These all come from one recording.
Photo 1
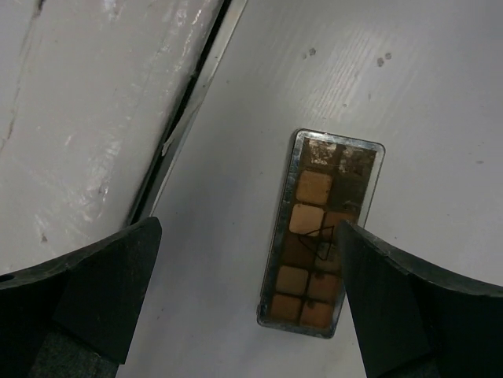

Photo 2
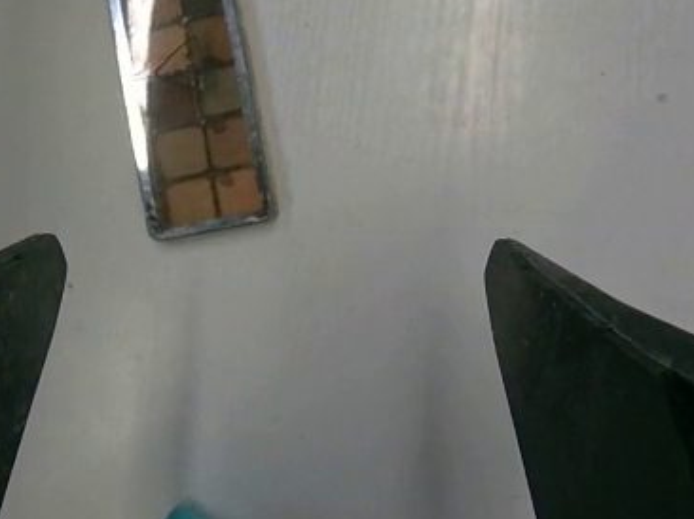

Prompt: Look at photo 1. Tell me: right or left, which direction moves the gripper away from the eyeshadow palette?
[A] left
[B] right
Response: A

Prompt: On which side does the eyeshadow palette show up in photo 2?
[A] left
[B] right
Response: A

